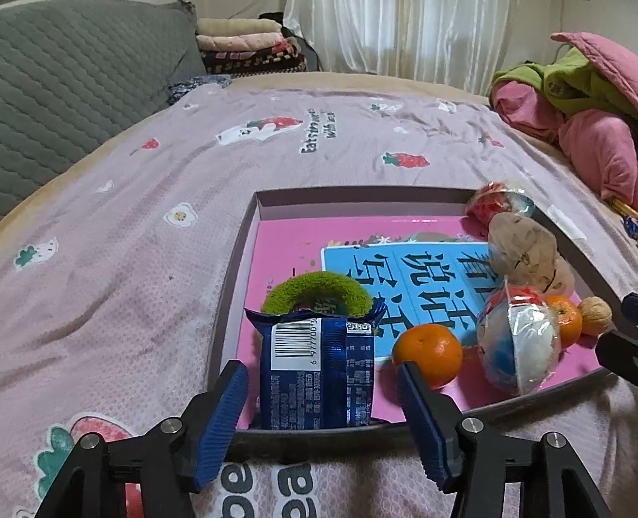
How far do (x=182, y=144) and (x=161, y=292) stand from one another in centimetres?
35.6

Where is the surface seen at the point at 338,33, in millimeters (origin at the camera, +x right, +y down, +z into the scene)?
(153, -1944, 2016)

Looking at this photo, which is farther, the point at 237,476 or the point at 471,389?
the point at 471,389

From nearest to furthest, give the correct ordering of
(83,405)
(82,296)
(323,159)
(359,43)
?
1. (83,405)
2. (82,296)
3. (323,159)
4. (359,43)

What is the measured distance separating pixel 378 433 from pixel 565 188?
54.0 cm

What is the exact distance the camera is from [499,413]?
11.3 centimetres

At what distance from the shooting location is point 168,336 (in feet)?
0.609

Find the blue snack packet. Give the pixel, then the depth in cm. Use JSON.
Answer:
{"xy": [318, 373], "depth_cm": 12.0}

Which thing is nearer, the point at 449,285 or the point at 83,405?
the point at 83,405

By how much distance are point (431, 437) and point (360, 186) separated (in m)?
0.250

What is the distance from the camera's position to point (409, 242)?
0.257 meters

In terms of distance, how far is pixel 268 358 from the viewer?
12.3 cm

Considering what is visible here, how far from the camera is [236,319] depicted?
0.181 meters

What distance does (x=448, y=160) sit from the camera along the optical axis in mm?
435

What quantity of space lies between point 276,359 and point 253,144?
406mm

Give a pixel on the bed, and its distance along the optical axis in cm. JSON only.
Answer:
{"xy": [112, 247], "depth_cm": 24.7}

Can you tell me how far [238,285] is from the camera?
0.653 ft

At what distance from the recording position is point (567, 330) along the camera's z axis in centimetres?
13.9

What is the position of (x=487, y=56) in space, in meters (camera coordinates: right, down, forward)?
(1.582, -2.012, 2.049)

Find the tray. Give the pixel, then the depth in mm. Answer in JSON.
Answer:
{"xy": [233, 285], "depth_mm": 191}
